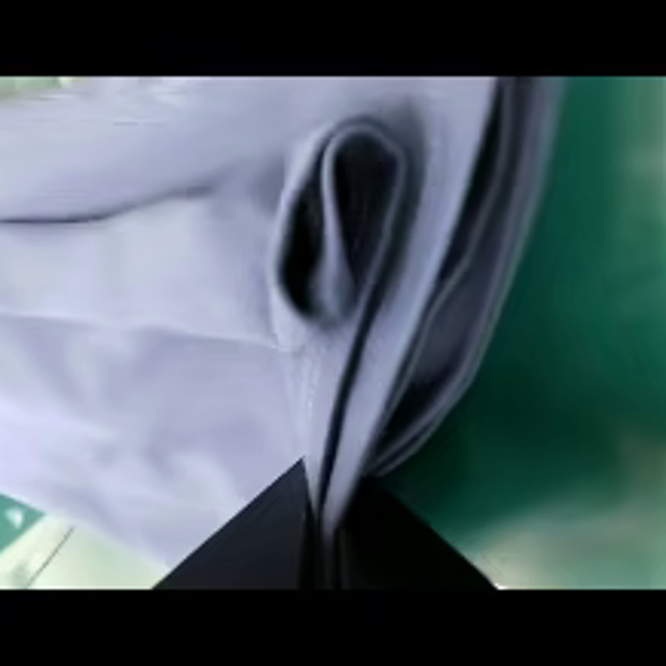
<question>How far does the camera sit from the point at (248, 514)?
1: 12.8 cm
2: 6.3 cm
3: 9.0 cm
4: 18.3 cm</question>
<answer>1</answer>
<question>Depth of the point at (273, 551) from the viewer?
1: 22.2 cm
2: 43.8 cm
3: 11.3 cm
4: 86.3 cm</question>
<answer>3</answer>
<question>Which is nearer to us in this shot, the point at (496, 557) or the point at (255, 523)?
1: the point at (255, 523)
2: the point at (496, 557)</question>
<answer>1</answer>
